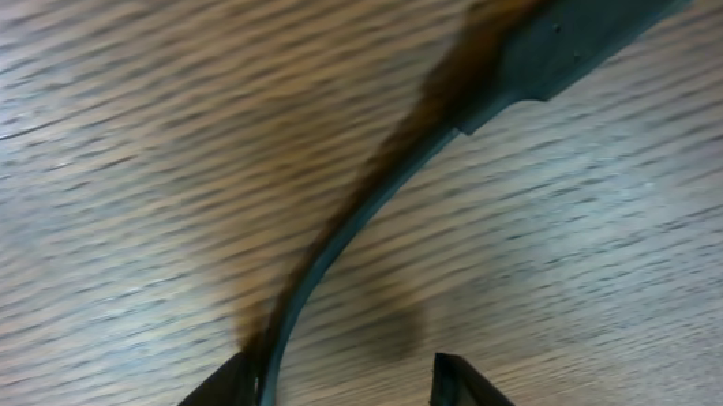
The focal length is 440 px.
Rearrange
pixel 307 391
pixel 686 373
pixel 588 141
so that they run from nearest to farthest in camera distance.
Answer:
pixel 588 141, pixel 307 391, pixel 686 373

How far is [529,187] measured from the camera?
84 mm

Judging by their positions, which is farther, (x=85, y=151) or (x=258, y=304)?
(x=258, y=304)

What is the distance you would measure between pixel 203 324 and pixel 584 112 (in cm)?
8.3

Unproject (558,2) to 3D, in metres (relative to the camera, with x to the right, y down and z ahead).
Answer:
(0.029, -0.030, 0.067)

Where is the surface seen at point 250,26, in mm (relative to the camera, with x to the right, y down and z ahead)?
(-16, -25, 63)

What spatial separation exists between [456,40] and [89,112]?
2.23 inches

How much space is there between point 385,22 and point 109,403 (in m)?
0.10

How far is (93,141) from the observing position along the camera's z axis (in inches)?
2.66

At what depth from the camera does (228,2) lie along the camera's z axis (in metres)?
0.06

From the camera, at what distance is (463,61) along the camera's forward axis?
0.07 m

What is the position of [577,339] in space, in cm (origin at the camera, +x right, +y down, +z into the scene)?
(5.3, 3.4, 10.9)

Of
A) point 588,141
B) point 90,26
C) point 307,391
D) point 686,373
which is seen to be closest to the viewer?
point 90,26

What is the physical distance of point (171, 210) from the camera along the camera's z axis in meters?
0.07

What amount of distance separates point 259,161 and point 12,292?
0.173ft

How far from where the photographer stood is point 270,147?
0.237 ft

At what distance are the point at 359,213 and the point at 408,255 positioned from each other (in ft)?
0.05

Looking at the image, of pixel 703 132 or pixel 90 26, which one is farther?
pixel 703 132

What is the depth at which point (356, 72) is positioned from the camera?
0.225ft

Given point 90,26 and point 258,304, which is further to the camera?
point 258,304

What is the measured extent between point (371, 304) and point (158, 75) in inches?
2.31

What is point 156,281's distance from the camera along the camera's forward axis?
0.269ft

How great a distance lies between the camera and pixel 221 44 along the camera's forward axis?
0.209 feet
